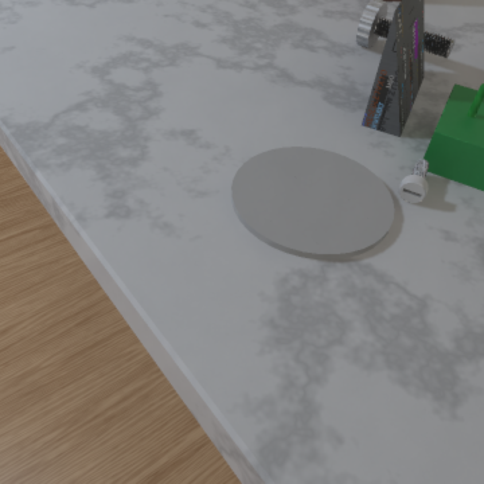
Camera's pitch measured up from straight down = 44°
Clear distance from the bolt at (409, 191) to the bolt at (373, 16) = 15 cm
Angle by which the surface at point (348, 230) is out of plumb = 90°
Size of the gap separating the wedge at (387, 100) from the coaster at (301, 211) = 5 cm
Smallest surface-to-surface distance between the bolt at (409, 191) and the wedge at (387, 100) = 4 cm
